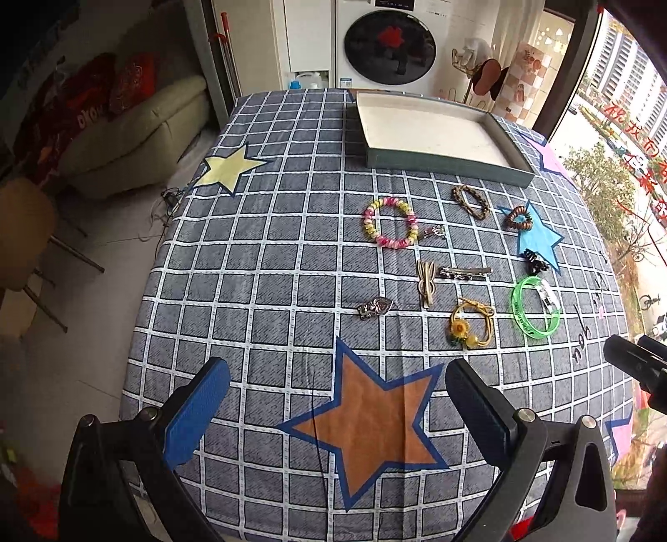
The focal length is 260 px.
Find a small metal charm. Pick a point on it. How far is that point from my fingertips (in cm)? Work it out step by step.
Where the fingertips would meet: at (335, 352), depth ~ 13.1 cm
Small metal charm: at (380, 305), depth ~ 24.8 cm
Ahead = object depth - fingertip depth = 24.8 - 13.1 = 11.7 cm
Right of the fingertips ~ 4.4 cm
Down from the fingertips ~ -1.4 cm
Total distance = sqrt(ahead**2 + right**2 + down**2) = sqrt(11.7**2 + 4.4**2 + (-1.4)**2) = 12.6 cm
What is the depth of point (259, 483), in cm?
17.9
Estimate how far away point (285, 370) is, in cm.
22.6
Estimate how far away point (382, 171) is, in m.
0.33
